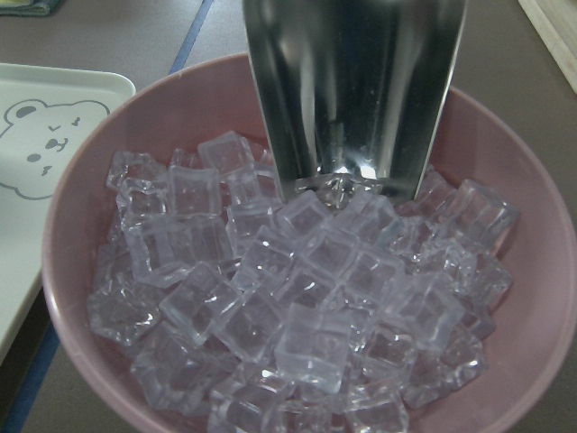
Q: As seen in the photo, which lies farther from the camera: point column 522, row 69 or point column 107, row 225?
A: point column 522, row 69
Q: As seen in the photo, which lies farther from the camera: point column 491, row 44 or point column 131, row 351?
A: point column 491, row 44
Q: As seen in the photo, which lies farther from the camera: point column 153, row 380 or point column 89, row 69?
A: point column 89, row 69
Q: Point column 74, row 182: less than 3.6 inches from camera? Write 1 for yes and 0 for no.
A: 0
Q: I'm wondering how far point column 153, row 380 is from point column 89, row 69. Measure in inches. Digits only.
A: 12.3
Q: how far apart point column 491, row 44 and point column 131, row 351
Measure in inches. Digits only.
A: 16.8
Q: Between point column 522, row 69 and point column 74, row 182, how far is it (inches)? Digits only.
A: 15.6
